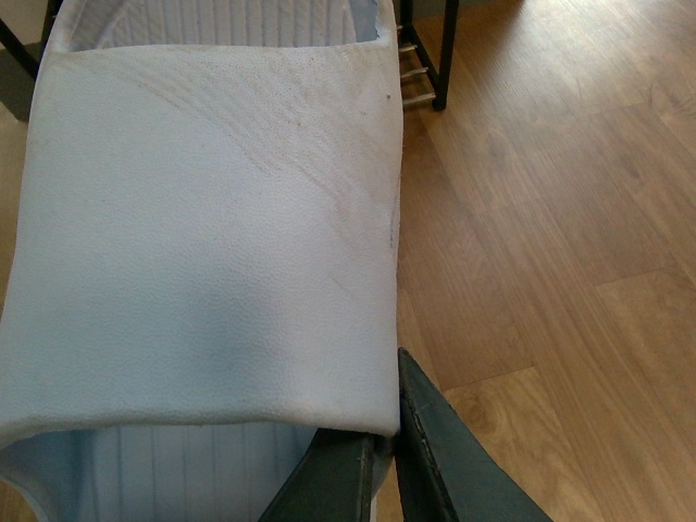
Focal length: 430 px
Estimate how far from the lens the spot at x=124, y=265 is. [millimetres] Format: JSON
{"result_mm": 70}
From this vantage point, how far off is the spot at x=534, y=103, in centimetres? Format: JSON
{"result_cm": 67.3}
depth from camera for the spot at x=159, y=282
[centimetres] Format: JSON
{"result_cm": 6.9}
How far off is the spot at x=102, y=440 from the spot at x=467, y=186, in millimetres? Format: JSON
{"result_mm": 567}
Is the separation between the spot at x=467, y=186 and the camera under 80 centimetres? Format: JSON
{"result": true}
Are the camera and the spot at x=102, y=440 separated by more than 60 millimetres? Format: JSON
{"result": true}
